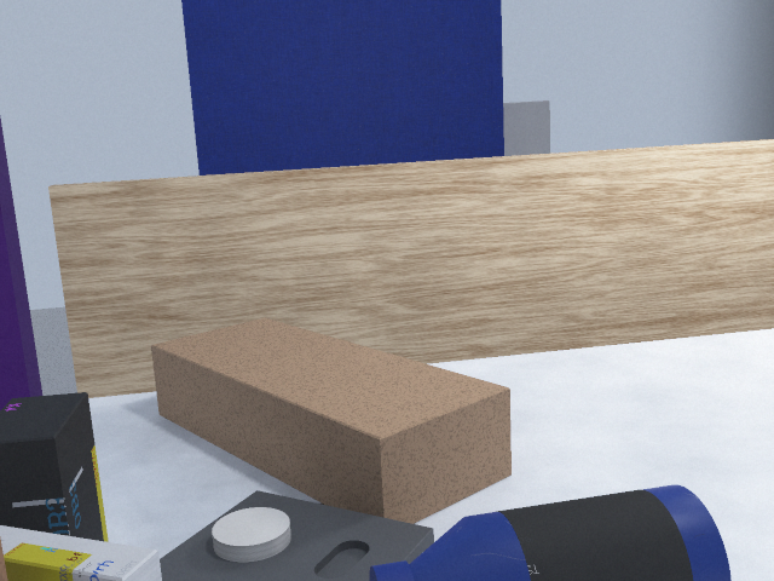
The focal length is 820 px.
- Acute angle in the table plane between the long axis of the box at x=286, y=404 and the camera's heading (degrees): 41
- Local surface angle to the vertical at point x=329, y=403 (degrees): 90
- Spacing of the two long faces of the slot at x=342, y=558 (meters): 0.016
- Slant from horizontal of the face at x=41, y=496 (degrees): 90
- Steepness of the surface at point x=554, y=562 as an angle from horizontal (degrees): 45
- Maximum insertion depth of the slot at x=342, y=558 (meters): 0.004
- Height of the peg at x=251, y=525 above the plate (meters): 0.008
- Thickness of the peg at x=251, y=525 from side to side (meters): 0.036
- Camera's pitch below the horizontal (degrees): 13
